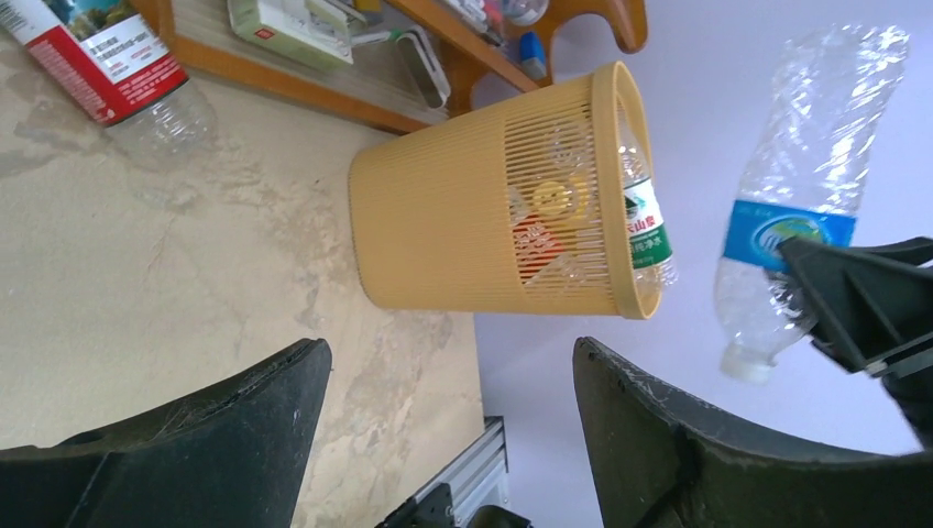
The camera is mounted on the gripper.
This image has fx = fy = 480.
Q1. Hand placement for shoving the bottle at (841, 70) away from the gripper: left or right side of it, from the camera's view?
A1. Left

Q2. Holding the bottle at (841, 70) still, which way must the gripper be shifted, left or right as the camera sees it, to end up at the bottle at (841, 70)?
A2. Right

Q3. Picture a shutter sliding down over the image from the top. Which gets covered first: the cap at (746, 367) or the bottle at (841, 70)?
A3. The bottle

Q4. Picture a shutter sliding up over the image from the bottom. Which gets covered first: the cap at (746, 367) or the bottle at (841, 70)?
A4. The cap

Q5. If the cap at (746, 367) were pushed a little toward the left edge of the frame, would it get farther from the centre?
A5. No

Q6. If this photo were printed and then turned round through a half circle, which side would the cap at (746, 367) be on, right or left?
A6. Left

